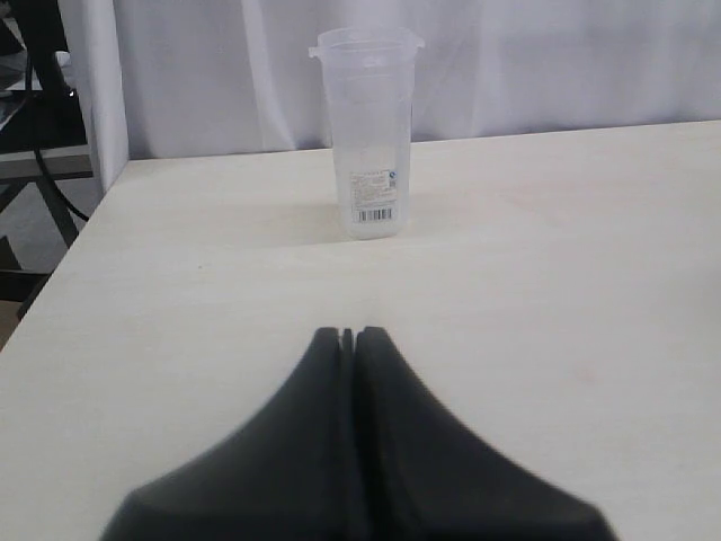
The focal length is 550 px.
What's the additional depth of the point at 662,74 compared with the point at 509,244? 0.183 m.
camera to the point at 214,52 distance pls 0.603 m.
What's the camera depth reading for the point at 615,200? 0.537 m.
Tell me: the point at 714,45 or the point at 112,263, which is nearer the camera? The point at 112,263.
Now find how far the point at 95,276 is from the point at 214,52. 0.277 m.
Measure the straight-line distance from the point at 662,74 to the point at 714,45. 0.064 m.
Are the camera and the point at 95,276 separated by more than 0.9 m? Nope.
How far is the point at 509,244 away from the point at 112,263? 0.348 m.
